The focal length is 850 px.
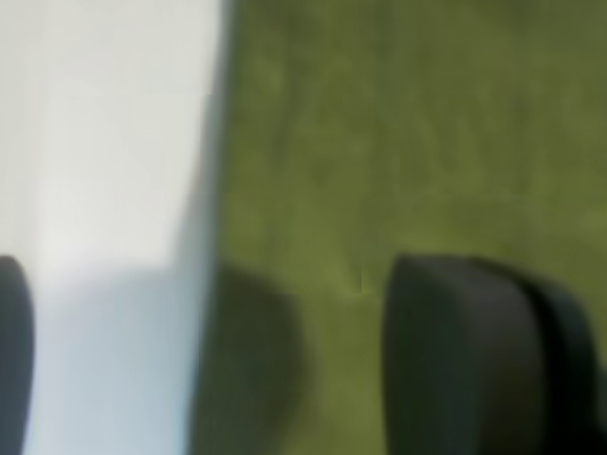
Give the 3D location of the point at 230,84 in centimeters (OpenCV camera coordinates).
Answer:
(-1.2, -2.2, 14.0)

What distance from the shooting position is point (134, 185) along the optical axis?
13.2 cm

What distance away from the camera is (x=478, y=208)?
15.5 centimetres

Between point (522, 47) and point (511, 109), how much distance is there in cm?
1.3

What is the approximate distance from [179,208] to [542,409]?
0.227 ft

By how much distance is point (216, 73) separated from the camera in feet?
0.464

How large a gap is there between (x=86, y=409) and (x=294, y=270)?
0.039 metres

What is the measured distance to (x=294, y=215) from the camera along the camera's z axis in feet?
0.455

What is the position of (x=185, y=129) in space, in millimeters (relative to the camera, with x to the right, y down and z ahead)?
(-19, -15, 137)

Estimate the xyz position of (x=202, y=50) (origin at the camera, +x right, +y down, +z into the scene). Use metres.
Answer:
(-0.017, -0.028, 0.141)

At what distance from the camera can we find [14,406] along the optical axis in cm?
10.6

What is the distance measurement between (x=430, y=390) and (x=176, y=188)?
57 millimetres

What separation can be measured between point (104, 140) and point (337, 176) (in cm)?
3.9

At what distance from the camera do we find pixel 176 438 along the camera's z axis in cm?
12.5

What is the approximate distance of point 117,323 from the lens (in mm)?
126

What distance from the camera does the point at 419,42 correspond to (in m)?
0.159

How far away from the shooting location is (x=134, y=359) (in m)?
0.125
